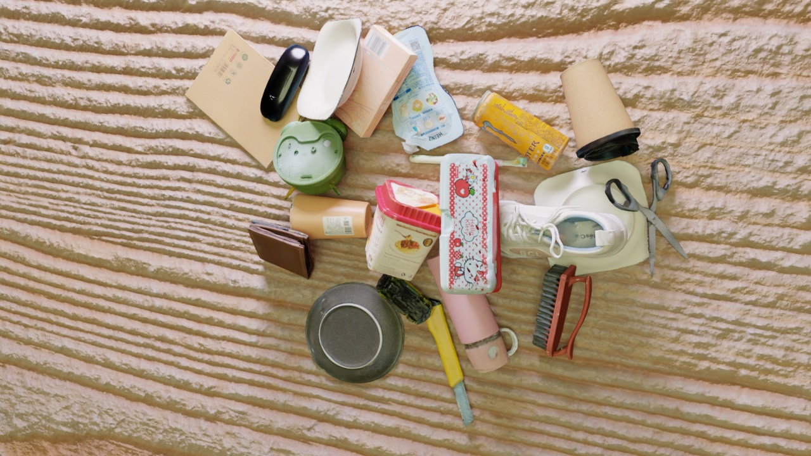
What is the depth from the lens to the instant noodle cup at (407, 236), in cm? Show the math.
Edges: (403, 182), (403, 279)
True size across the view ≈ 15.2 cm
Size in pixels = 279 − 182 = 97 px
Focal length ≈ 580 px
Distance = focal length × true size ÷ size in pixels = 580 × 15.2 ÷ 97 = 90.9 cm
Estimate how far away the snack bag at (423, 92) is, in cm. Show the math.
Edges: (395, 34), (440, 146)
True size across the view ≈ 19.4 cm
Size in pixels = √((440 − 395)² + (146 − 34)²) = 121 px
Distance = focal length × true size ÷ size in pixels = 580 × 19.4 ÷ 121 = 93.0 cm
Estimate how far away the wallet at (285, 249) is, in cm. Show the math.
Edges: (248, 231), (313, 259)
True size across the view ≈ 11.9 cm
Size in pixels = √((313 − 248)² + (259 − 231)²) = 71 px
Distance = focal length × true size ÷ size in pixels = 580 × 11.9 ÷ 71 = 97.2 cm
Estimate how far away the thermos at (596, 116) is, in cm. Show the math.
Edges: (590, 59), (611, 160)
True size across the view ≈ 15.0 cm
Size in pixels = √((611 − 590)² + (160 − 59)²) = 103 px
Distance = focal length × true size ÷ size in pixels = 580 × 15.0 ÷ 103 = 84.5 cm
